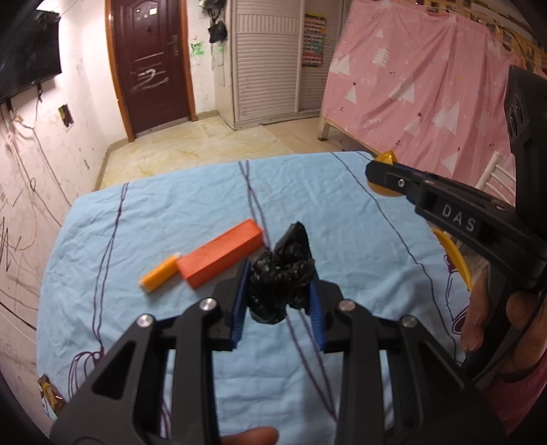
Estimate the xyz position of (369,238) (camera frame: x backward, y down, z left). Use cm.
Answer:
(-23.9, 2.7, -11.3)

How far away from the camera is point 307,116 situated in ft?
7.72

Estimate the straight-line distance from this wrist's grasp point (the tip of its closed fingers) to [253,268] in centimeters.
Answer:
2.6

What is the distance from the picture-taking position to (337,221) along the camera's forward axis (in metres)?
0.26

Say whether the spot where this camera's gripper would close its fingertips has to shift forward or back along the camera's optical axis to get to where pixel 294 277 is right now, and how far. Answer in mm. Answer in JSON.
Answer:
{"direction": "back", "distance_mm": 30}

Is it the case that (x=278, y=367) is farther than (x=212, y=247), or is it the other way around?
(x=212, y=247)

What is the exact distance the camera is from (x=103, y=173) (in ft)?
5.09

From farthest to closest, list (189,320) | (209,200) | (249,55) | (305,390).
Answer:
(249,55), (209,200), (305,390), (189,320)

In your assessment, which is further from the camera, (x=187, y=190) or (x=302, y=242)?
(x=187, y=190)

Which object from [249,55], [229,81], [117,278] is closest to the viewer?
[117,278]

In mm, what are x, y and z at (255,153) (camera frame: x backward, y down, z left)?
(-1754, -541, 182)

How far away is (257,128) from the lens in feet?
6.89

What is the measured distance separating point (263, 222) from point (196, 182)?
0.12 meters

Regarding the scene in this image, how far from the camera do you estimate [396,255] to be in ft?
0.72

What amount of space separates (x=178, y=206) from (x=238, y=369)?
21.0cm

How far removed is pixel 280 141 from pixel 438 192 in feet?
6.46

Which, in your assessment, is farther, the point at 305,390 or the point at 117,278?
the point at 117,278

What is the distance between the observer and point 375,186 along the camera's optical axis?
16.6 cm

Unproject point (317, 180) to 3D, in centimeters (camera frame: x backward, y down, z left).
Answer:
(-31.0, -5.4, -6.1)

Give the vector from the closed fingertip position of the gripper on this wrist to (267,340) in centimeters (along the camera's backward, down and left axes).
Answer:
(-2.8, 7.1, 0.8)

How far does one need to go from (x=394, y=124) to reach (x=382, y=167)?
1.44 metres

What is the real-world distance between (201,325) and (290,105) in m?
2.48

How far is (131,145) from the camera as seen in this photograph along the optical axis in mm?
1908

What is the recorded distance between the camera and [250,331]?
0.536ft

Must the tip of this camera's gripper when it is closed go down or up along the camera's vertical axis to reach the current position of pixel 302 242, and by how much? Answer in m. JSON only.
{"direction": "up", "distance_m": 0.021}

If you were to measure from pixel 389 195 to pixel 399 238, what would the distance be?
0.347ft

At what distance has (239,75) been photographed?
1650 millimetres
